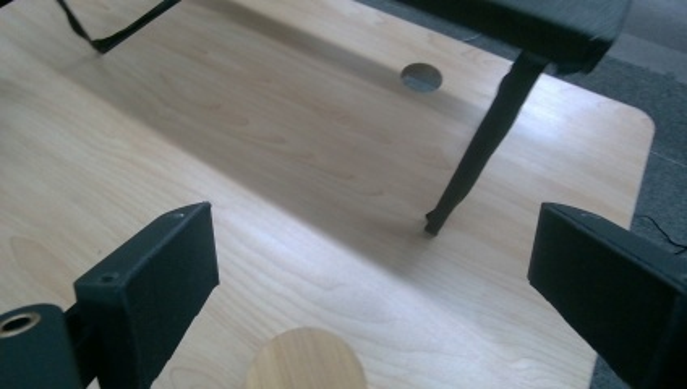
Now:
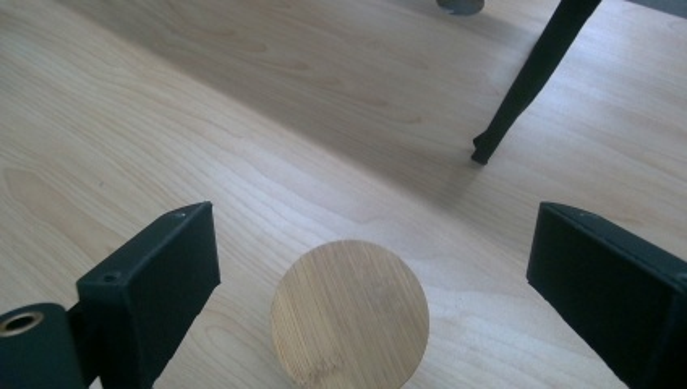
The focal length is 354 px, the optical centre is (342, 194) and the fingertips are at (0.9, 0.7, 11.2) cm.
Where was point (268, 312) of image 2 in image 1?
[243, 371]
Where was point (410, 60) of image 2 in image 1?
[375, 135]
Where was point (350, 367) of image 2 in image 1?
out of view
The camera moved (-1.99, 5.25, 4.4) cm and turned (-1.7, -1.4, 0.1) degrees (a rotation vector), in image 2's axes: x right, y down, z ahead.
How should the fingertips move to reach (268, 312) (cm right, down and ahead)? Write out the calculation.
Same point in image 1: (243, 371)
Lens distortion: small
Without the rotation = (243, 371) rotated by (1.7, 1.4, -0.1) degrees = (254, 357)
Disparity in y = 357 - 312 = 45 px
Pixels from centre = 357 - 194 = 163 px
Depth = (focal length · move down - pixels from centre · move ahead) / disparity = (354 · 5.25 - 163 · 4.4) / 45 = (1858.5 - 717.2) / 45 = 1141.3 / 45 = 25.4 cm
Right of the camera = (x - centre x) · depth / focal length = (268 - 342) · 25.4 / 354 = -5.3 cm
Down from the camera = (y - centre y) · depth / focal length = (312 - 194) · 25.4 / 354 = 8.5 cm
Offset = (right, down, depth) - fingertips = (-5.3, 8.5, 25.4) - (0.9, 0.7, 11.2) = (-6.2, 7.8, 14.2) cm
Would the fingertips close on that exact spot? no
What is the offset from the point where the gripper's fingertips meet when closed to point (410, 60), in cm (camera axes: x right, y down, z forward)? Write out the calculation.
Same point in image 1: (375, 135)
Lens distortion: small
Without the rotation = (375, 135) rotated by (1.7, 1.4, -0.1) degrees = (384, 124)
Disparity in y = 124 - 60 = 64 px
Pixels from centre = 124 - 194 = -70 px
Depth = (focal length · move down - pixels from centre · move ahead) / disparity = (354 · 5.25 - (-70) · 4.4) / 64 = (1858.5 - (-308)) / 64 = 2166.5 / 64 = 33.9 cm
Right of the camera = (x - centre x) · depth / focal length = (410 - 342) · 33.9 / 354 = 6.5 cm
Down from the camera = (y - centre y) · depth / focal length = (60 - 194) · 33.9 / 354 = -12.8 cm
Offset = (right, down, depth) - fingertips = (6.5, -12.8, 33.9) - (0.9, 0.7, 11.2) = (5.6, -13.5, 22.7) cm
Would the fingertips close on that exact spot? no
